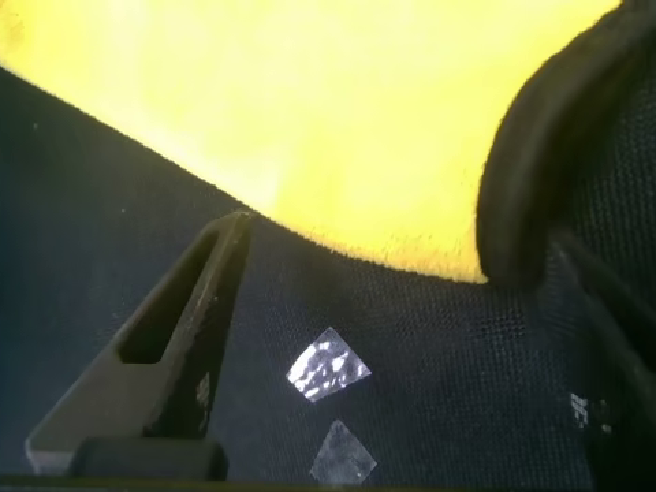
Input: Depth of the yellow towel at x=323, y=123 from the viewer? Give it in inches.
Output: 4.7 in
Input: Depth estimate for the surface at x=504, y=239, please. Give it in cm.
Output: 10.4 cm
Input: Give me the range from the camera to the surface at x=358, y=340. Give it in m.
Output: 0.139 m
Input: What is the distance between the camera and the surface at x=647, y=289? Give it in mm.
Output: 98 mm
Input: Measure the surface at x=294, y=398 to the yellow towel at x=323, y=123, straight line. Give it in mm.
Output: 91 mm
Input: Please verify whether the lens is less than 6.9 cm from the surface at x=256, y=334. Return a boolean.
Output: false
